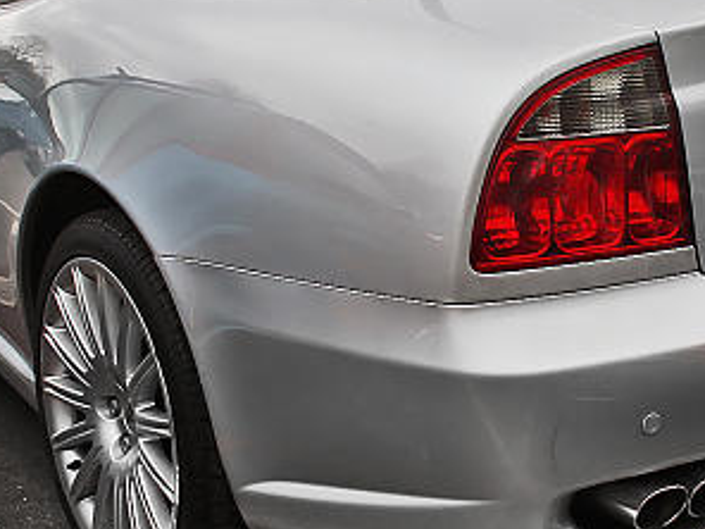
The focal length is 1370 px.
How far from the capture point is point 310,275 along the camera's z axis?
2.07 m

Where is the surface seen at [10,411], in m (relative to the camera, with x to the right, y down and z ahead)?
(-0.89, 0.38, 3.70)

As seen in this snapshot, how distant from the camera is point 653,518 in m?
2.00

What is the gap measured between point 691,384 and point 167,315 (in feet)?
2.93

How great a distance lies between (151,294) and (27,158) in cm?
56

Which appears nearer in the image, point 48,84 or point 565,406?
point 565,406

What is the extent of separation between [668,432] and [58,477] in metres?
1.41

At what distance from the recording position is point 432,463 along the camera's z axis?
1.98 m

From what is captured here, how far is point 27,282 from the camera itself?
2892mm

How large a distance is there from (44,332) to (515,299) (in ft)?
4.01

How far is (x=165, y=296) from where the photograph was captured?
2.34 m

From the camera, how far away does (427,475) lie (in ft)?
6.55

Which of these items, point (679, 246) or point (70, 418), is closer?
point (679, 246)

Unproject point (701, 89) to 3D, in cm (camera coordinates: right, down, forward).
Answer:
(51, -26, 197)

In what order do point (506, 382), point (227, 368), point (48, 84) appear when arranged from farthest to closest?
1. point (48, 84)
2. point (227, 368)
3. point (506, 382)

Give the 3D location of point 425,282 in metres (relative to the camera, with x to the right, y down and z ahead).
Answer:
(0.10, 0.02, 1.93)

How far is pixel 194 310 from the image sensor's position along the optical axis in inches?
88.6

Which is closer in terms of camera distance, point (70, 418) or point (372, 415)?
point (372, 415)

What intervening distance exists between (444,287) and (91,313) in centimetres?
93

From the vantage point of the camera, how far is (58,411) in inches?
111

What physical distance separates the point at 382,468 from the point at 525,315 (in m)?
0.33

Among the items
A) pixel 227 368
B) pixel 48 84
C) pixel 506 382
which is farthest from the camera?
pixel 48 84

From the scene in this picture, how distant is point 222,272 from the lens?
2.19 metres
